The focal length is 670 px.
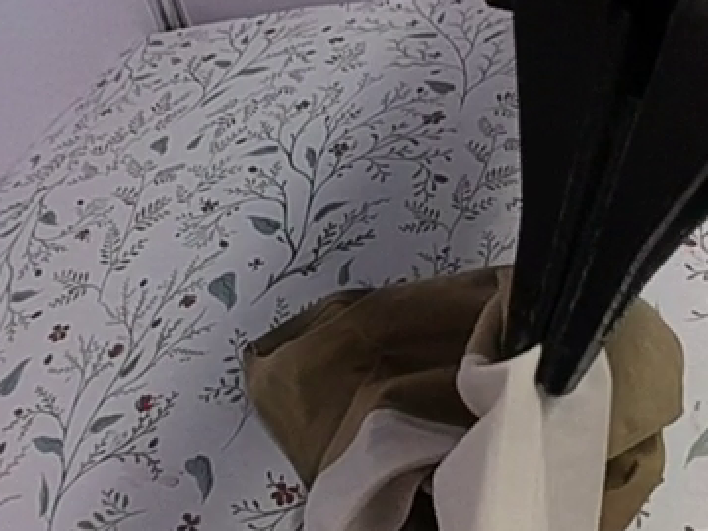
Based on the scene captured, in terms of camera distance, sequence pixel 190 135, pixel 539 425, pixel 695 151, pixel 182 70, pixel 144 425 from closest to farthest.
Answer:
1. pixel 695 151
2. pixel 539 425
3. pixel 144 425
4. pixel 190 135
5. pixel 182 70

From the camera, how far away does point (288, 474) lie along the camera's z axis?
0.308 m

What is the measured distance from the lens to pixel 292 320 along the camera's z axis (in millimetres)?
377

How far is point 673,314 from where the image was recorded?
1.038 ft

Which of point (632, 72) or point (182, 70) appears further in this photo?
point (182, 70)

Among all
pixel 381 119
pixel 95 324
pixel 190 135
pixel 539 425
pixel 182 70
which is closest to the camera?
pixel 539 425

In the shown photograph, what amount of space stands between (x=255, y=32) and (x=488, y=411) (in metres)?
0.680

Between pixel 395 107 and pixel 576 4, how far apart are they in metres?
0.431

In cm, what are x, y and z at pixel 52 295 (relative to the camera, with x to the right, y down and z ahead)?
(-22.3, 2.0, 46.3)

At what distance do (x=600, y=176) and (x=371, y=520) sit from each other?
158 millimetres

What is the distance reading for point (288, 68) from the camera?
0.631 metres

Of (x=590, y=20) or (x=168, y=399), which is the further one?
(x=168, y=399)

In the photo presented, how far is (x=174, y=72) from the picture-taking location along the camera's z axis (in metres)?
0.706

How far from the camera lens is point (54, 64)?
0.696 m

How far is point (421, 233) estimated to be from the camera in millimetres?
409

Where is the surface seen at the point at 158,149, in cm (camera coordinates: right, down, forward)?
(-17.5, -10.3, 58.0)

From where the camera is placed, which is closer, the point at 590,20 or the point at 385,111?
the point at 590,20

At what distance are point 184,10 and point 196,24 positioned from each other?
26mm

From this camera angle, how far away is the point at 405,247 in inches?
15.92

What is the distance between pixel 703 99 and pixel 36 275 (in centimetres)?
49.6

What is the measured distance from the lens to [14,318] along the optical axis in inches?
17.93

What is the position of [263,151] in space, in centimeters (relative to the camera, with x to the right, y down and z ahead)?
(-7.3, -9.0, 52.8)

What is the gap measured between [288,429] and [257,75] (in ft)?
1.381
